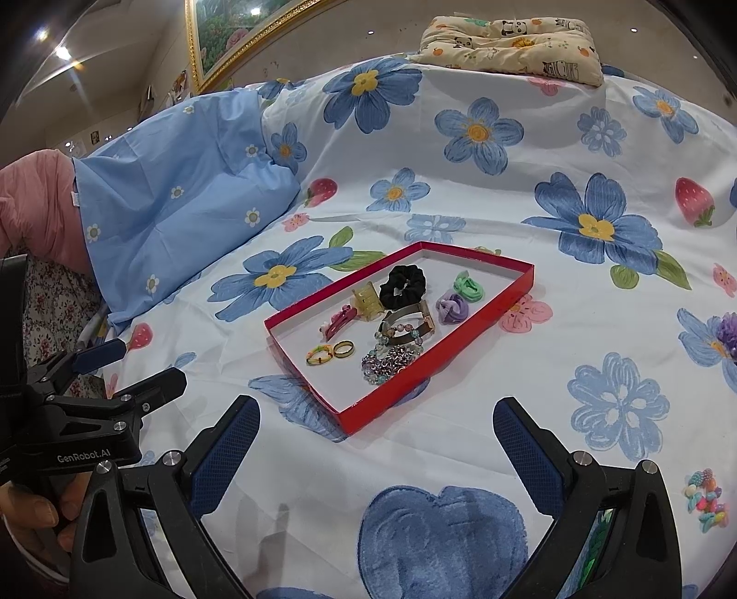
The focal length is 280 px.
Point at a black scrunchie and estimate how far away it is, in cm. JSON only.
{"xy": [403, 286], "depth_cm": 38.7}
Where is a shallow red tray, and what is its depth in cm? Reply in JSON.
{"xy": [374, 403], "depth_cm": 21.4}
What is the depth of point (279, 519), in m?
0.143
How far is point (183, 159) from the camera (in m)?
0.641
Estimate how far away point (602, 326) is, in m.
0.233
